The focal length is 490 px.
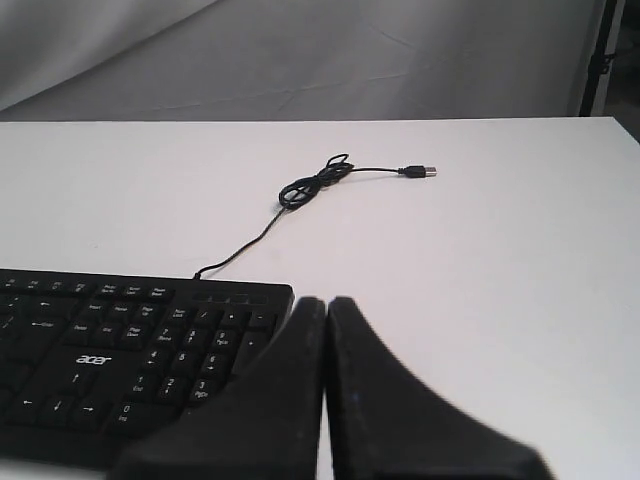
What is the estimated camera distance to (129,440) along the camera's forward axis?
259mm

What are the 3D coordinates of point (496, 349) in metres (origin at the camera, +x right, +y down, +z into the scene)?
(0.115, 0.084, 0.323)

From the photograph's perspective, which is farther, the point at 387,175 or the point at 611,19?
the point at 611,19

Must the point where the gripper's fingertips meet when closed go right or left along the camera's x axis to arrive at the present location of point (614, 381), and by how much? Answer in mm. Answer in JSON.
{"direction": "right", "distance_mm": 175}

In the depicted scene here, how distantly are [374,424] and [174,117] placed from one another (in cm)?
110.0

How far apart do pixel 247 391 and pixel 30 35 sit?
1.17 meters

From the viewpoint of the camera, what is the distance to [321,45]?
3.251 ft

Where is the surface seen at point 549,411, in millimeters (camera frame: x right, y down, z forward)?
(131, 109, 283)

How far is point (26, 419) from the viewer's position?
0.27 metres

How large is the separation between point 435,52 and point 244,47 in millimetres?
382

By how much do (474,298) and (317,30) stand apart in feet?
2.49

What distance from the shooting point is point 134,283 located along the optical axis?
358mm

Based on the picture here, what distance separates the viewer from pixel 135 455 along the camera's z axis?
0.178ft

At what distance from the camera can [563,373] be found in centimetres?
30.5

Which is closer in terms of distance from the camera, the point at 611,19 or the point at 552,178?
the point at 552,178

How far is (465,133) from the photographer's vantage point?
61.3 centimetres

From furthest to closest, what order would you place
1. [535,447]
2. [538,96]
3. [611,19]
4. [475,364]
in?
[538,96]
[611,19]
[475,364]
[535,447]

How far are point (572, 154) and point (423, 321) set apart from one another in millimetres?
325

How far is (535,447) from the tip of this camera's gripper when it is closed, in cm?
20.5

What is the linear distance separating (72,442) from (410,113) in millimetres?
914

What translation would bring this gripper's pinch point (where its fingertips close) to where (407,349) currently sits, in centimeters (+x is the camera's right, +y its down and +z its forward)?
(5.7, 5.2, 20.6)

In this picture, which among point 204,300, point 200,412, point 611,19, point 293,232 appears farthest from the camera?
point 611,19

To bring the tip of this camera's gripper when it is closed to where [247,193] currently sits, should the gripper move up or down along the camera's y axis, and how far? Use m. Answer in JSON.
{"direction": "up", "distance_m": 0.061}

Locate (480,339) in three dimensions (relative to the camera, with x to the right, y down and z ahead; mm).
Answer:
(108, 80, 331)

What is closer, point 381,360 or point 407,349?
point 381,360

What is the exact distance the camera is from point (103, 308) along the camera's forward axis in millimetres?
335

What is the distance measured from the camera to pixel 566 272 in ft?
1.26
